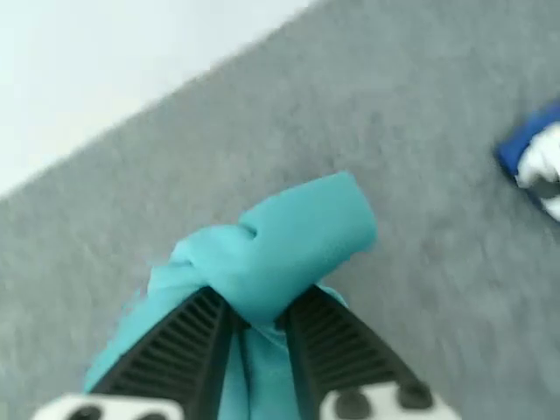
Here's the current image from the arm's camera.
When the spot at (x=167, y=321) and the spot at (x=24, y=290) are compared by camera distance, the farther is the spot at (x=24, y=290).
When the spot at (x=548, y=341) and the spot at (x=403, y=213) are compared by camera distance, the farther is the spot at (x=403, y=213).
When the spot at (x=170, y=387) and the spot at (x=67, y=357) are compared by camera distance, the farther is the spot at (x=67, y=357).
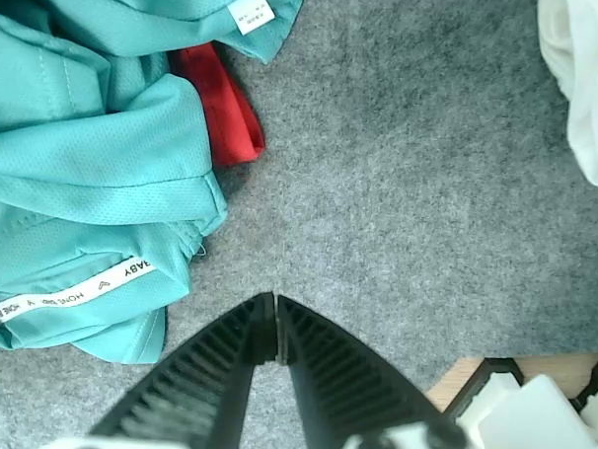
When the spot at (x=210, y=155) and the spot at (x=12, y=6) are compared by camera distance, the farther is the spot at (x=210, y=155).
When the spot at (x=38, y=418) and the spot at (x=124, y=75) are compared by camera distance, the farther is the spot at (x=38, y=418).
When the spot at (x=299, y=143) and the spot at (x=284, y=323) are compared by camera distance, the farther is the spot at (x=299, y=143).
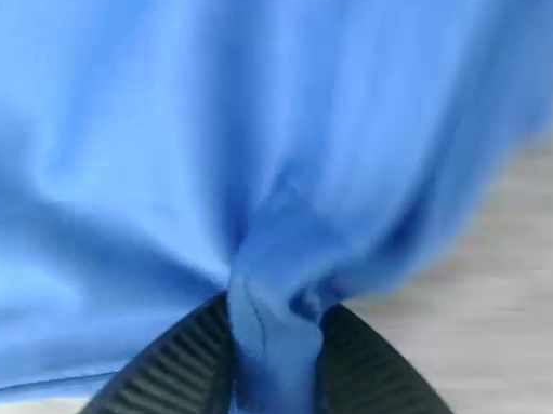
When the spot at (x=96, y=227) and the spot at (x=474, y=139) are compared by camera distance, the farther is the spot at (x=96, y=227).
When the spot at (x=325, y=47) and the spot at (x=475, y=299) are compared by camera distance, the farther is the spot at (x=475, y=299).
